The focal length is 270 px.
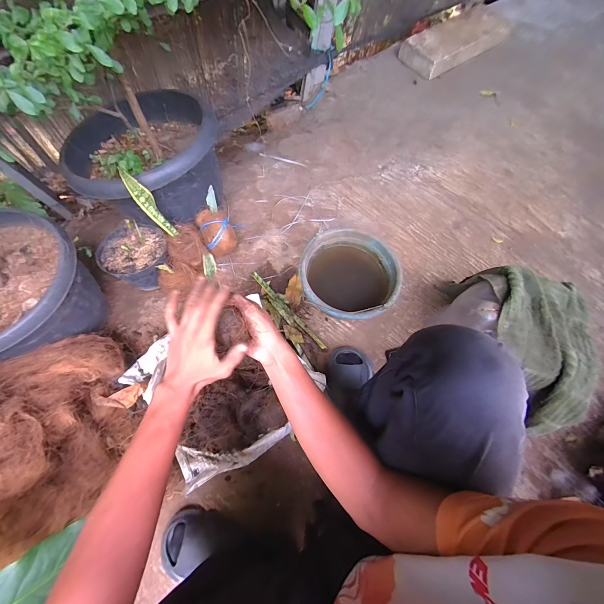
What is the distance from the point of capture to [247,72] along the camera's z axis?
1.133 m

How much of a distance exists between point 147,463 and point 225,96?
1435mm

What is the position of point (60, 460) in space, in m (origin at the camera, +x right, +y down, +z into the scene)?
(-0.470, 0.309, 0.525)

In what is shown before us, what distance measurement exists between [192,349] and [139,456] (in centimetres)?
13.1

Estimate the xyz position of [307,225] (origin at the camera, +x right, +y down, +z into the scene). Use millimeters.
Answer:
(17, -259, 908)

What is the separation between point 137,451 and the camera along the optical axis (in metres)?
0.305

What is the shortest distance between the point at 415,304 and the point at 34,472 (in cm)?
93.6

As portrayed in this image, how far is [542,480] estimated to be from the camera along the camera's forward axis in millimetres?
629

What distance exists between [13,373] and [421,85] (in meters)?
1.743

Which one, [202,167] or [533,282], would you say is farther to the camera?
[202,167]

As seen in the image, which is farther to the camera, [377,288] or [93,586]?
[377,288]

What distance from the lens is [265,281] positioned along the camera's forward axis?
80.8 cm

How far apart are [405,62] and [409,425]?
1541mm

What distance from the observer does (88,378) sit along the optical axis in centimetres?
56.7

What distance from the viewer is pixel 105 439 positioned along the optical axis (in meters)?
0.585

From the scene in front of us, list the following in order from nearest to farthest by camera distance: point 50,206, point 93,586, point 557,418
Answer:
point 93,586, point 557,418, point 50,206

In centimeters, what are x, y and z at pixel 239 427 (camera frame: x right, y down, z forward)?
(-14.2, 28.5, 61.1)

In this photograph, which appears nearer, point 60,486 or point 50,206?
point 60,486

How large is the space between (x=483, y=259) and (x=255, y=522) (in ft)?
3.131

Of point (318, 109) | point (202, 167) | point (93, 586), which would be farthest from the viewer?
point (318, 109)

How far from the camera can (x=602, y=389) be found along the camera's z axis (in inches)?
26.87

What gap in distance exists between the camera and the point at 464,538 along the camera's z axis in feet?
0.787

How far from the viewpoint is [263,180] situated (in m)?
1.017
